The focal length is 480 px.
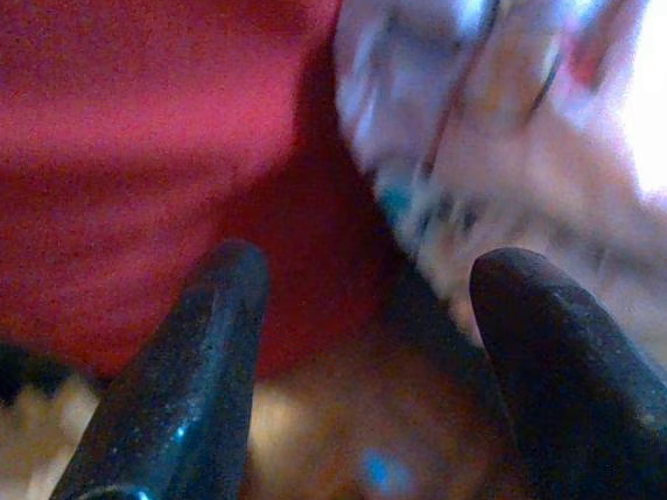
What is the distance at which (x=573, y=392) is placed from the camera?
0.067m

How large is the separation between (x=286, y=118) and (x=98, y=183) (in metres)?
0.131

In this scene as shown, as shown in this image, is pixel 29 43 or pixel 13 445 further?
pixel 13 445

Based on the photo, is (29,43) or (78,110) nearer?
(29,43)

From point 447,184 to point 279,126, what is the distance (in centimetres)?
11.8

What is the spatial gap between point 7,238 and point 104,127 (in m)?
0.079

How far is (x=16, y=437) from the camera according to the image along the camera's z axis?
1.767 ft

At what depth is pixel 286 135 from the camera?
0.320 meters

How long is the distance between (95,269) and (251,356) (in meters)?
0.247

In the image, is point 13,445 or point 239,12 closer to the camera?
point 239,12

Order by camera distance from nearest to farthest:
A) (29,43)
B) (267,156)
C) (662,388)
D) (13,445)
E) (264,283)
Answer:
1. (662,388)
2. (264,283)
3. (29,43)
4. (267,156)
5. (13,445)

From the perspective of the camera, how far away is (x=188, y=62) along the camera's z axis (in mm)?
194

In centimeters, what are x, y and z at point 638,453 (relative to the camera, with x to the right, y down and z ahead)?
(3.6, 2.4, 5.6)

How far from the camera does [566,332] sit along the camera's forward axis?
70mm

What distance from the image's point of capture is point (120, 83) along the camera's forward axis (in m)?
0.174

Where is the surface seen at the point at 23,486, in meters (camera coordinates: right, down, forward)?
(-0.339, 0.259, 0.526)

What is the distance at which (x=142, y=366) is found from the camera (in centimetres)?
6.4

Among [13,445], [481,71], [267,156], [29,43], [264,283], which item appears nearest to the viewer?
[264,283]

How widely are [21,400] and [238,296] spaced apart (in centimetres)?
60.4

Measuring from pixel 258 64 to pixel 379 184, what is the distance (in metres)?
0.122

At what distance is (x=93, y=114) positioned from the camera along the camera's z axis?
17.6 centimetres

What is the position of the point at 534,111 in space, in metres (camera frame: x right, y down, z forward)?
(0.104, -0.072, 0.243)

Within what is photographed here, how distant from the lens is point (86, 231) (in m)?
0.248
